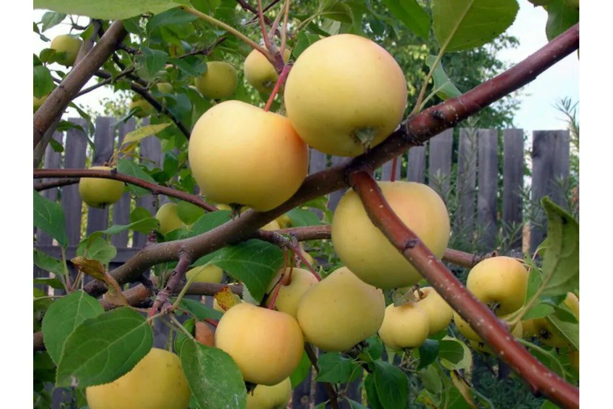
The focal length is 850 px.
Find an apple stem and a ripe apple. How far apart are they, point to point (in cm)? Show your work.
Apple stem: pixel (278, 86), depth ≈ 44.0 cm
Ripe apple: pixel (344, 95), depth ≈ 38.9 cm
Gap in the image plane ≈ 3.4 cm
Depth gap = 44.0 - 38.9 = 5.1 cm
Distance = √(gap in the image plane² + depth gap²) = √(3.4² + 5.1²) = 6.1 cm
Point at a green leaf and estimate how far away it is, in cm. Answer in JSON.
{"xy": [560, 251], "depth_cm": 38.8}
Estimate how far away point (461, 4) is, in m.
0.425
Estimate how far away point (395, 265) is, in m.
0.404
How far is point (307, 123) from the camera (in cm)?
40.0
